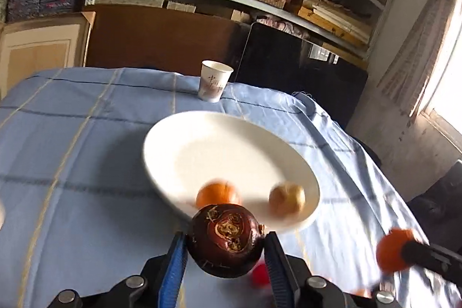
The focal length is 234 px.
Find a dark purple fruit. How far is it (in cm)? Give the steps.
Location: (227, 246)
Endpoints: (187, 237), (263, 243)
Apparent span = sqrt((263 - 187)**2 + (243 - 237)**2) = 76 px
Actual span ~ 4.0 cm
Depth = focal length * actual span / apparent span = 234 * 4.0 / 76 = 12.3 cm
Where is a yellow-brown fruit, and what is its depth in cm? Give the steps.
Location: (286, 198)
Endpoints: (285, 182), (288, 218)
Apparent span = sqrt((288 - 285)**2 + (218 - 182)**2) = 36 px
Actual span ~ 4.5 cm
Depth = focal length * actual span / apparent span = 234 * 4.5 / 36 = 29.2 cm
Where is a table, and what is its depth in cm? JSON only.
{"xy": [69, 166], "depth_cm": 26.1}
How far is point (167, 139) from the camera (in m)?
0.330
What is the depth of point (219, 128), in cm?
40.3
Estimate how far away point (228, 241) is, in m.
0.115
